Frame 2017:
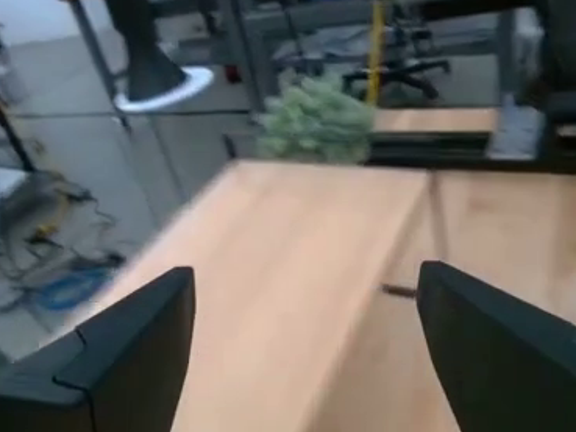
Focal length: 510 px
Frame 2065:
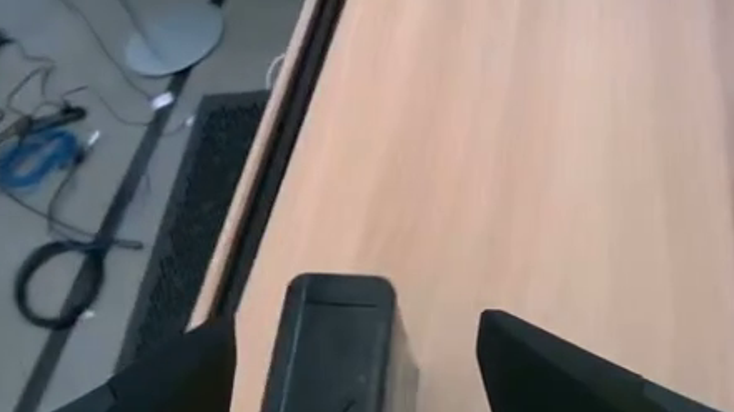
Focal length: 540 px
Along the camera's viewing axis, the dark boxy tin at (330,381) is 0.13 metres out.
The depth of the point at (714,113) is 0.26 metres.
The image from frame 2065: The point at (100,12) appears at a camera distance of 2.21 metres.
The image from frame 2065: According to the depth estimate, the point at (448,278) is 0.23 metres from the camera.
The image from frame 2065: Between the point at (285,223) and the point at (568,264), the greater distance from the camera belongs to the point at (285,223).
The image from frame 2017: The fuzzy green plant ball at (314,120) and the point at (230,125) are 2.57 metres apart.
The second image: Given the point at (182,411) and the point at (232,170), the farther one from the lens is the point at (232,170).
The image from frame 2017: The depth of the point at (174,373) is 0.09 metres.
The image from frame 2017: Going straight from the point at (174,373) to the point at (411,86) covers 2.75 metres.
